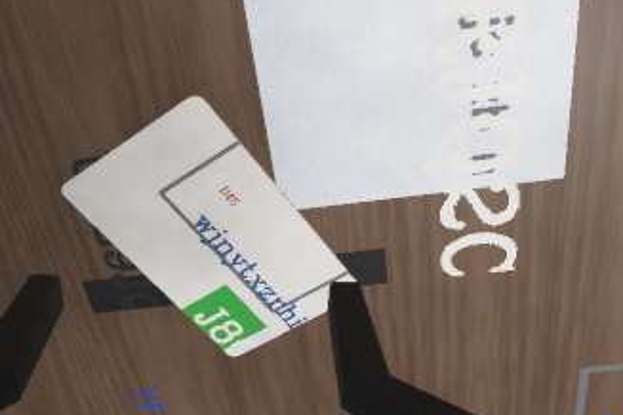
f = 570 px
What's the range from the camera to the card? Answer: 17.3 cm.
